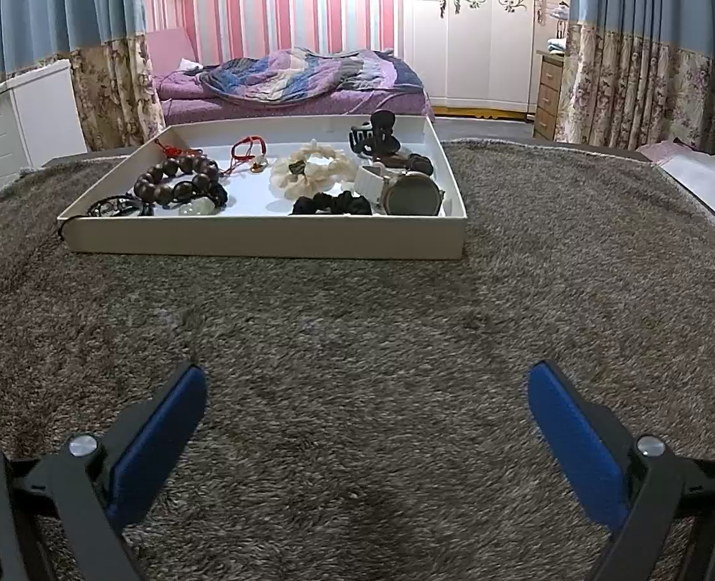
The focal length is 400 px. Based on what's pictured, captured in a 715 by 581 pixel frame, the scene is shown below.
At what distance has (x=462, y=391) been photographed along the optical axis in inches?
7.20

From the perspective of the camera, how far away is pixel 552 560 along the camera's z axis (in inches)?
4.42

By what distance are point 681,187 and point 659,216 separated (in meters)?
0.125

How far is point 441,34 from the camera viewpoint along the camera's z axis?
288.8cm

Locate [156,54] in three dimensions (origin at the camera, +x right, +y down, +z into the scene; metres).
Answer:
(-1.883, -2.115, 2.843)

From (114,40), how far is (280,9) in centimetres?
275.5

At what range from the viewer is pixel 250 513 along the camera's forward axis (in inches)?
5.37

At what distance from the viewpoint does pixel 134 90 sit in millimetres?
1280

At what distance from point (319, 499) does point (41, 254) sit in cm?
32.6

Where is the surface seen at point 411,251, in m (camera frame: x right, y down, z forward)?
(0.036, -0.026, 0.264)

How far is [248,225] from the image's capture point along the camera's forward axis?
0.840 feet

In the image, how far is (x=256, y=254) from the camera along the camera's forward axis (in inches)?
10.68

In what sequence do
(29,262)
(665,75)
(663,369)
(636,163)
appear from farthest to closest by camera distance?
(665,75) → (636,163) → (29,262) → (663,369)

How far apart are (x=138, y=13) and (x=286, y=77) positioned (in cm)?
113.6

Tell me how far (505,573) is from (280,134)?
0.467 metres

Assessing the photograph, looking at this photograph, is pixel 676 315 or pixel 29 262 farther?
pixel 29 262

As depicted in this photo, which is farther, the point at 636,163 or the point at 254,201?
the point at 636,163

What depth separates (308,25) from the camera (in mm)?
3299

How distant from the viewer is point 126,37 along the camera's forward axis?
3.736 ft

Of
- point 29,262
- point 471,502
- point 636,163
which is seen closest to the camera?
point 471,502

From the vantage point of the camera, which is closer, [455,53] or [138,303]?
[138,303]

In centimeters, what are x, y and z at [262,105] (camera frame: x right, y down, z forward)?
(-53.6, -101.2, 199.2)

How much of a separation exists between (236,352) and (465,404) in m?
0.120
